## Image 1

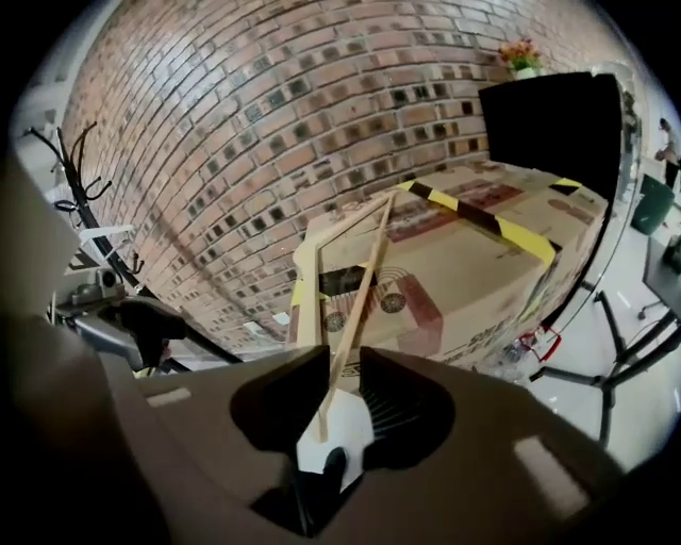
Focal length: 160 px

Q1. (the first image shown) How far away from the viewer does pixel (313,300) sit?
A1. 18.1 cm

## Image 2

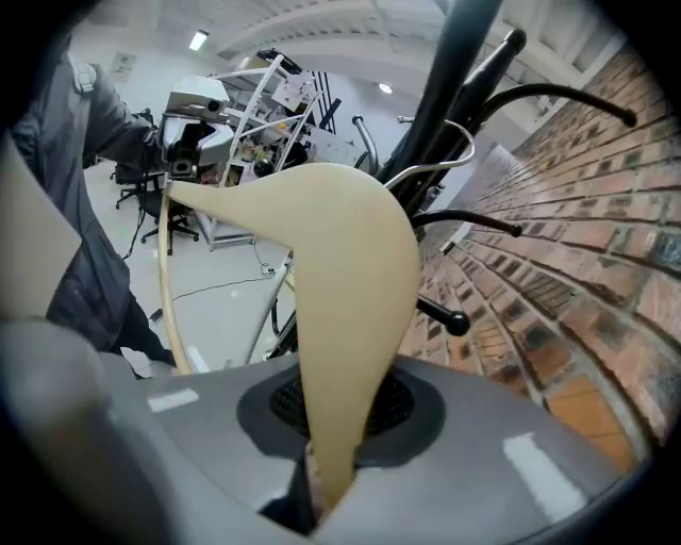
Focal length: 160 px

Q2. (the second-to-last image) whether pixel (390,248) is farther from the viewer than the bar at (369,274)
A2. yes

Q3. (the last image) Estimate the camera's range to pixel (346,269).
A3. 6.6 cm

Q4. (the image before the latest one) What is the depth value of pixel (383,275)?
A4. 18.4 cm

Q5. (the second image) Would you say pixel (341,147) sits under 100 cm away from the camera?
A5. no

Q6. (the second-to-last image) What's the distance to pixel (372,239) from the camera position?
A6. 25.1 cm

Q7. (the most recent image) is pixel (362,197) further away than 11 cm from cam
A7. no

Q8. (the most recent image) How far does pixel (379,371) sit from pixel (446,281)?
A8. 64.2 cm

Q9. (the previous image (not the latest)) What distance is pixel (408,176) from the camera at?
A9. 43.3 cm

